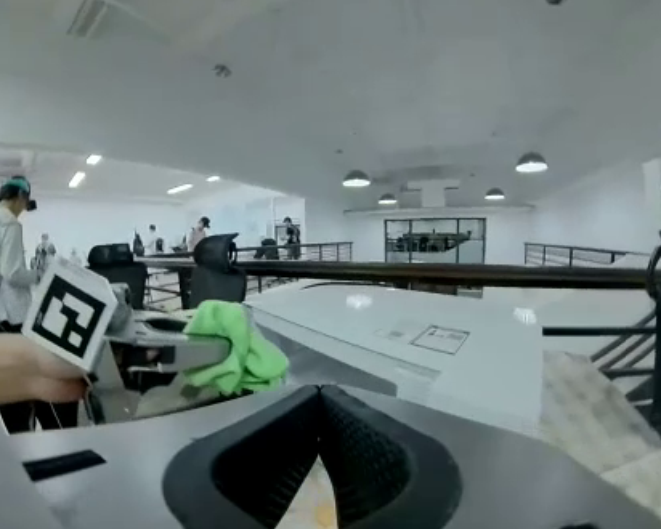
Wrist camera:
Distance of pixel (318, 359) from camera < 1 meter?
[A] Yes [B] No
[A] Yes

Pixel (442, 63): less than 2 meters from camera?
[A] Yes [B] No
[B] No

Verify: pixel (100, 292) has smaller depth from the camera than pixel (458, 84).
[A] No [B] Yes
[B] Yes

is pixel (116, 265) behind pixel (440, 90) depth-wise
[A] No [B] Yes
[A] No

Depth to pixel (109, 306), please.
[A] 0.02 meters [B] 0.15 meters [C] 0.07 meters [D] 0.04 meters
[B] 0.15 meters

